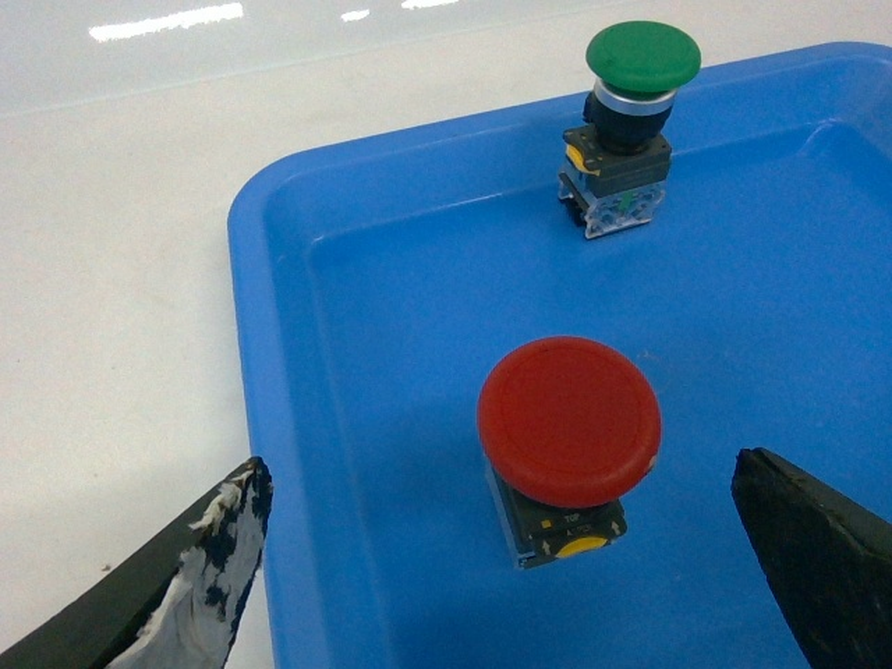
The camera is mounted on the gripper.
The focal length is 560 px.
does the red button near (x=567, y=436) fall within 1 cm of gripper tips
No.

